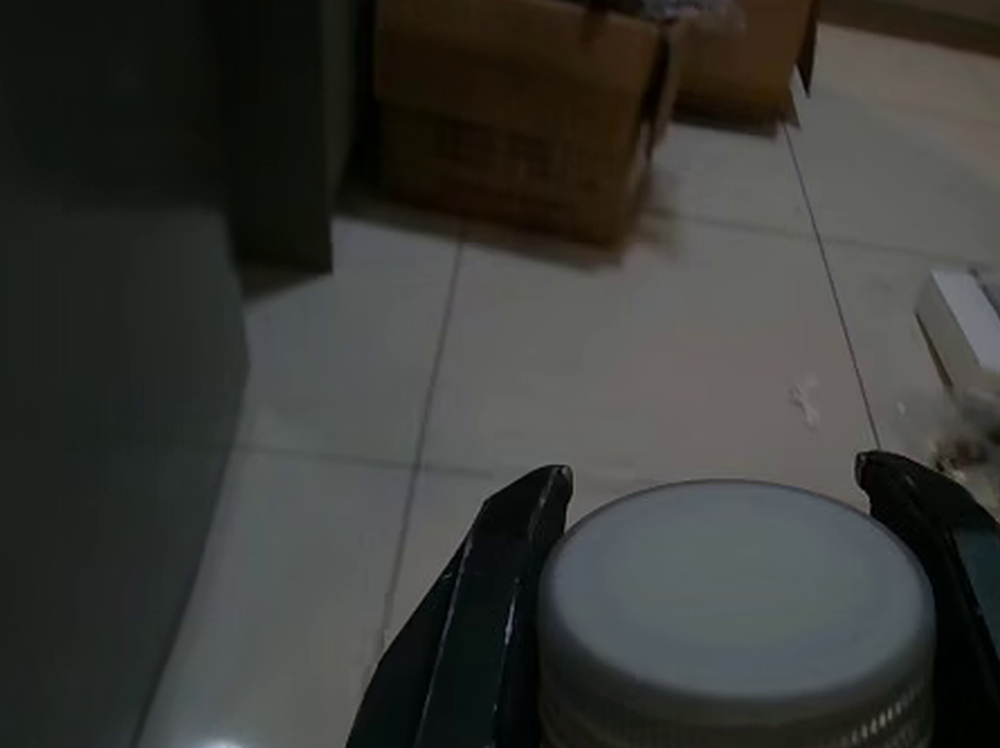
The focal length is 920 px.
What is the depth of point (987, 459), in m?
1.087
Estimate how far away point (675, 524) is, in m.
0.086
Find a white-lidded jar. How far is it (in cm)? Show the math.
Pixel: (731, 645)
Opposite edges: (542, 680), (931, 680)
Size in the image = 931 − 542 = 389 px
Physical size ≈ 3.1 cm
Depth = focal length × physical size / size in the image = 920 × 3.1 / 389 = 7.3 cm
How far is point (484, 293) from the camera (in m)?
1.166
